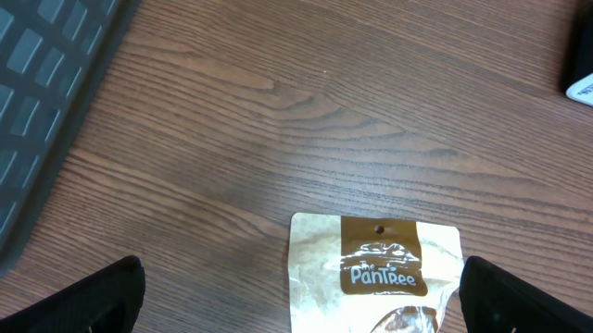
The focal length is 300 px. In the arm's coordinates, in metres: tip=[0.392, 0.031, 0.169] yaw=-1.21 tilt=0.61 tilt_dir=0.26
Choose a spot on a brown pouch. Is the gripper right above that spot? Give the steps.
Brown pouch: pixel (375, 268)
Going straight down, the gripper lands at: (281, 233)
Error right in the image ~ 0.076 m
Error up in the image ~ -0.027 m
Image right, in the arm's axes = (cos(yaw), sin(yaw)) = (cos(-1.21), sin(-1.21)) = (0.353, -0.936)
Image up, in the arm's axes = (-sin(yaw), cos(yaw)) = (0.936, 0.353)
Move = error right * image right + error up * image up = 0.076 * (0.353, -0.936) + (-0.027) * (0.936, 0.353) = (0.002, -0.081) m
New position = tip + move = (0.392, 0.031) + (0.002, -0.081) = (0.394, -0.050) m
Distance to move = sqrt(0.002**2 + (-0.081)**2) = 0.081 m
Lined up (within 0.02 m)? 0.081 >= 0.02, so no
